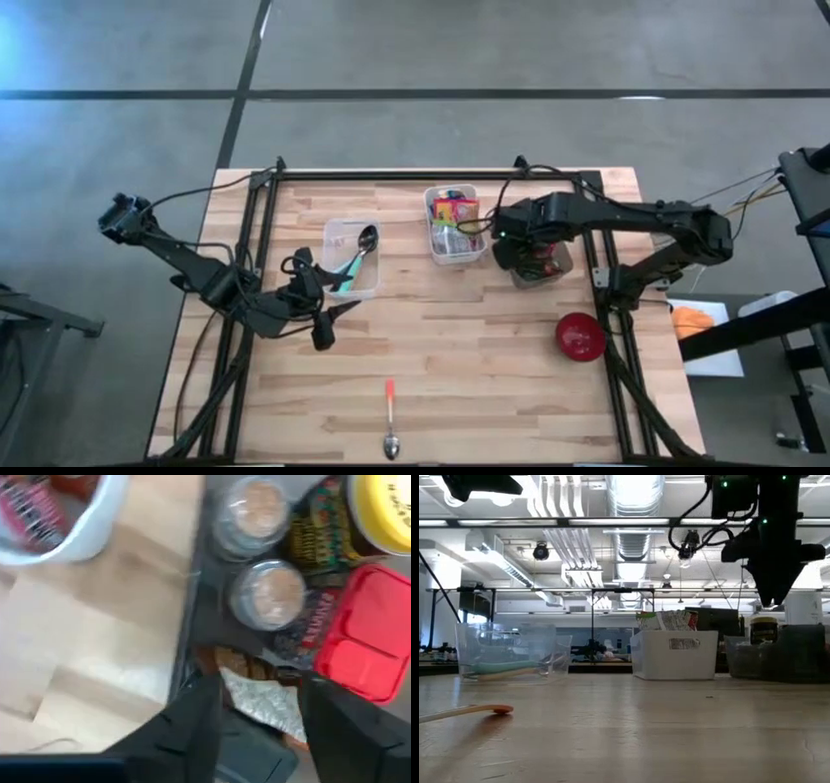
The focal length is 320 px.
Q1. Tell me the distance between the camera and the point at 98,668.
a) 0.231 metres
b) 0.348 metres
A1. a

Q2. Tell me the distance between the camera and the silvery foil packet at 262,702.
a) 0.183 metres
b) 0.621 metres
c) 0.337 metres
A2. a

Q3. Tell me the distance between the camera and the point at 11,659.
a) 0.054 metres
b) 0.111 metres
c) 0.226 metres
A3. c

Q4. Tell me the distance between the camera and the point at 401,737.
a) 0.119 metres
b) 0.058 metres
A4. b

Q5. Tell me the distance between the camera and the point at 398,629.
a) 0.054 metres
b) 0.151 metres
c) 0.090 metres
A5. b

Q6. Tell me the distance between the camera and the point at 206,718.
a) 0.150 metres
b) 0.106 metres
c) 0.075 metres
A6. c

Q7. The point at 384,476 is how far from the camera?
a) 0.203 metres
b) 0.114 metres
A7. b

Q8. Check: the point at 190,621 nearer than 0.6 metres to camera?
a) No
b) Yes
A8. b

